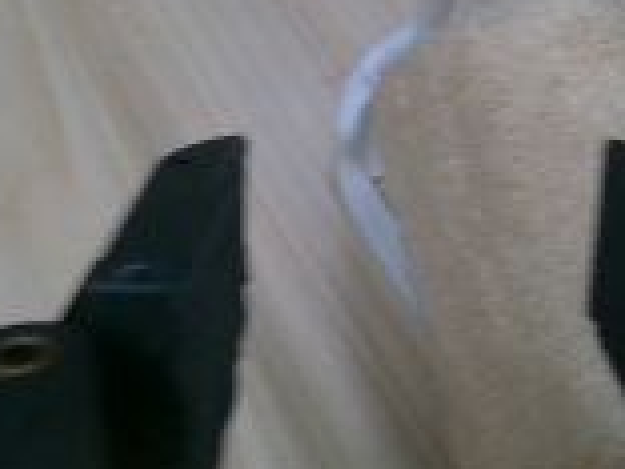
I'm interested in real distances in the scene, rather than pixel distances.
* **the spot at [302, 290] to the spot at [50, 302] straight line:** 53 millimetres
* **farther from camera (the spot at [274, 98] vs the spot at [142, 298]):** The spot at [274, 98]
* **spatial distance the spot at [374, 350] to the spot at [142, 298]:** 117 millimetres
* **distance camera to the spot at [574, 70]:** 145 millimetres
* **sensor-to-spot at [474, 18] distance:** 154 millimetres
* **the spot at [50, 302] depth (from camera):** 186 millimetres
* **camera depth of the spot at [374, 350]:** 184 millimetres
